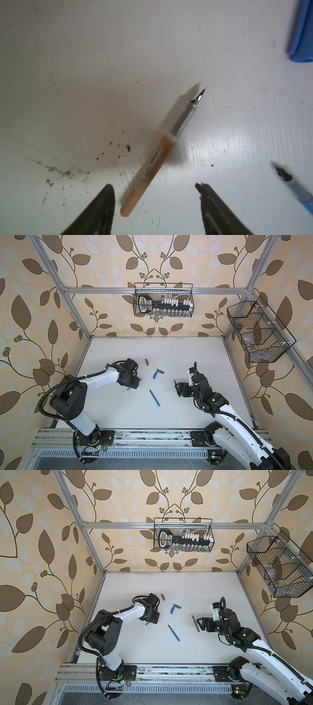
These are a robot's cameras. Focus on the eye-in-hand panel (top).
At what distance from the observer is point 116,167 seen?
119 mm

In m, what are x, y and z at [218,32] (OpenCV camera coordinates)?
(0.046, -0.058, 0.095)

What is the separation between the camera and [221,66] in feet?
0.33

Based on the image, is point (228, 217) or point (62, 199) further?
point (62, 199)

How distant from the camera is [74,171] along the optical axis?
119mm

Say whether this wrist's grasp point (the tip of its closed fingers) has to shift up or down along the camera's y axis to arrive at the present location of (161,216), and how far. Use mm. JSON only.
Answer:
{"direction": "down", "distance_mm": 42}

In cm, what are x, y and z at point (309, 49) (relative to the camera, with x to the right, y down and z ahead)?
(10.8, -4.5, 9.1)

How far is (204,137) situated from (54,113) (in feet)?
0.42

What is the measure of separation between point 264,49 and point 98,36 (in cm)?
12.4

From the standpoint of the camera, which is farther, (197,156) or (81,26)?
(197,156)

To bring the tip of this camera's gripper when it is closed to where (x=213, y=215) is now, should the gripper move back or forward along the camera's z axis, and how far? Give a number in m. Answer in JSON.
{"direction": "back", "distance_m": 0.021}

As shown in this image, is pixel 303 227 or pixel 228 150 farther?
pixel 303 227

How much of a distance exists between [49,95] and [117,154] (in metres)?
0.07

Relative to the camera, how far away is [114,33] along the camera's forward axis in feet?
0.31

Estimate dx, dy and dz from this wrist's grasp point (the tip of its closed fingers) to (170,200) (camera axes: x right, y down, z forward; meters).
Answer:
(0.014, 0.025, 0.033)

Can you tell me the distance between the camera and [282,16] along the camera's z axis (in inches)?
3.70

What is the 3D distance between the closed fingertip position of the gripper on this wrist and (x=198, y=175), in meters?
0.05

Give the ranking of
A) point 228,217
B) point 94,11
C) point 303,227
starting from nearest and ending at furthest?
point 228,217
point 94,11
point 303,227

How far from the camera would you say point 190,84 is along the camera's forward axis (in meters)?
0.10

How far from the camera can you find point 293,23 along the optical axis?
0.310 ft

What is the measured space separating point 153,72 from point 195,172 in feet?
0.30

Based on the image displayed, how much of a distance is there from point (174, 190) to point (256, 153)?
0.08 meters

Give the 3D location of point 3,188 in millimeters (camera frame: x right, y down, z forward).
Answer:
(-138, 60, 120)

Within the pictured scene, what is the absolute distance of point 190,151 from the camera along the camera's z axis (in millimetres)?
116

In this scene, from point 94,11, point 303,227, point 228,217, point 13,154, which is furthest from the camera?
point 303,227

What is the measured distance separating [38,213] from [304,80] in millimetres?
260

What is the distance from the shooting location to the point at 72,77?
4.01 inches
